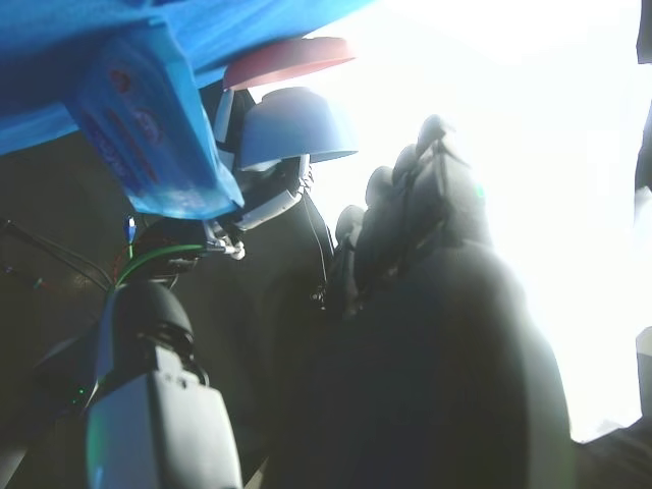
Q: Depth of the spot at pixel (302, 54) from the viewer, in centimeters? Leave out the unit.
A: 30.4
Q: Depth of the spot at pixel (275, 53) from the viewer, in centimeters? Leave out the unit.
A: 30.9
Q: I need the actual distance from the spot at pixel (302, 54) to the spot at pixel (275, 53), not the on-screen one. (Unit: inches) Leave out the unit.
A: 1.0
